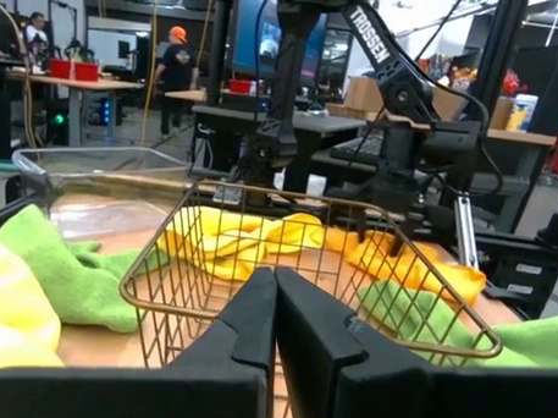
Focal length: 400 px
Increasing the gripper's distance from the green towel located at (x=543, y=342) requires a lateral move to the left.
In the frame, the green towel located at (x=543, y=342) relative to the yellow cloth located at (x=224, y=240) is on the right.
